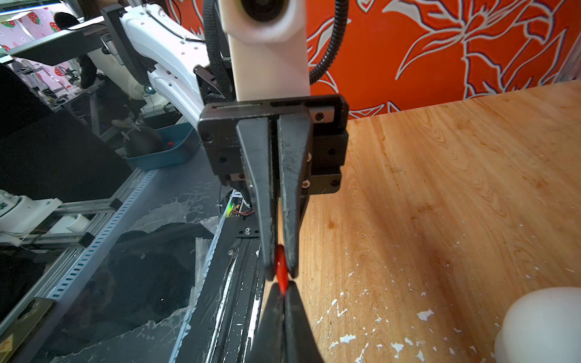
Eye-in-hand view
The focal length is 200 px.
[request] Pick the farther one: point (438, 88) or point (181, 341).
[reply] Point (438, 88).
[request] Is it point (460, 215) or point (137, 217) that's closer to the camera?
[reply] Point (460, 215).
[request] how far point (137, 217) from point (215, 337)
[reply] Approx. 41.8 centimeters.
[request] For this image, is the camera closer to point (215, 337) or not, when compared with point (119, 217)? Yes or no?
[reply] Yes.
